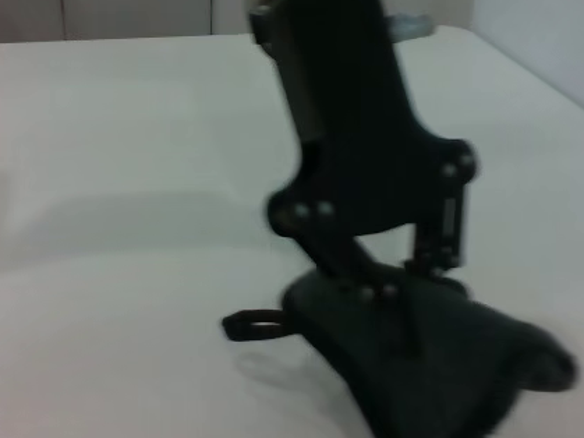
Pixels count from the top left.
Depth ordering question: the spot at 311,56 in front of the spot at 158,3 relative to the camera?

Yes

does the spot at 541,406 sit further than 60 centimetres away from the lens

No

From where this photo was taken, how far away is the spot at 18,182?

Depth: 52.6 centimetres.

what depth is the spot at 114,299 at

Close to 44.1 centimetres.

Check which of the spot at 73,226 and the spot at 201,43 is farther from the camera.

The spot at 201,43, by depth.

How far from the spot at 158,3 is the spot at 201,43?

Around 121.0 centimetres, point to point.

